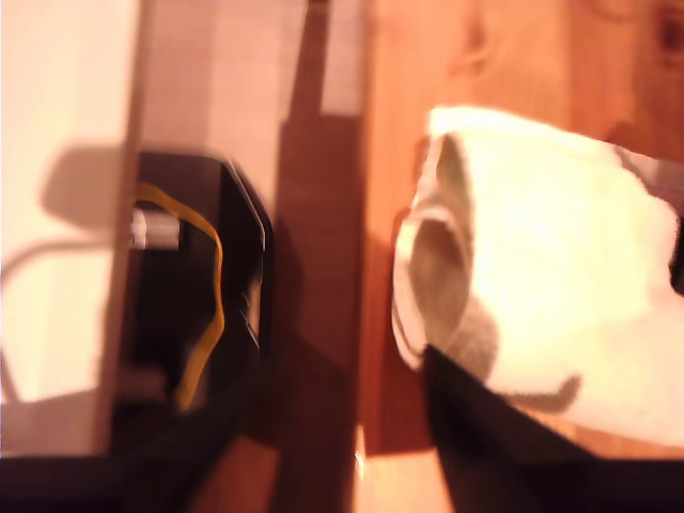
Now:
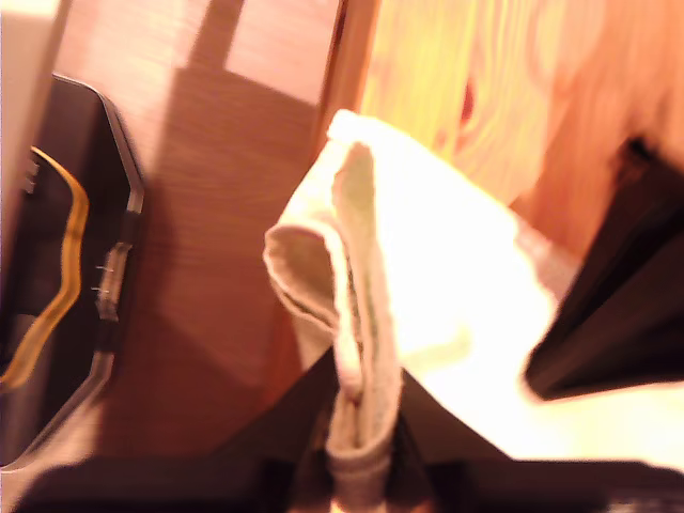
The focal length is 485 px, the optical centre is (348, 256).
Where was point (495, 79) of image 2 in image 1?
[502, 6]
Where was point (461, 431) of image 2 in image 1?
on the gripper
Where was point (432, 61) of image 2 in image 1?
[435, 6]
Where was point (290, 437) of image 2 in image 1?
on the gripper
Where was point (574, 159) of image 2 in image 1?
[605, 58]
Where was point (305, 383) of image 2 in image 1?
on the gripper
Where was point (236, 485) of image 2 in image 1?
on the gripper
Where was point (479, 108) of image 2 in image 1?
[490, 34]
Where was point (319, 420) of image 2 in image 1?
on the gripper
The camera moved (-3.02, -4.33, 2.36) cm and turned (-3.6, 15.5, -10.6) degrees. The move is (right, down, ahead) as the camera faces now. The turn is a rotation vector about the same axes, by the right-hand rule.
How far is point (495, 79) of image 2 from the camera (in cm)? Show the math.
Match in image 1: (502, 6)
Lens distortion: small
With the camera's turn undone = (502, 6) rotated by (3.6, -15.5, 10.6) degrees = (413, 3)
Parallax in x = 413 - 495 = -82 px
Pixels from centre = 413 - 348 = 65 px
Depth = (focal length × move right - pixels from centre × move ahead) / parallax = (485 × (-3.02) - 65 × 2.36) / (-82) = (-1464.7 - 153.4) / (-82) = -1618.1 / (-82) = 19.7 cm
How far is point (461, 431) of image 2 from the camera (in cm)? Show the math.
Match in image 1: it moves with the camera, so can't triangulate
Estimated depth ≈ 8.7 cm
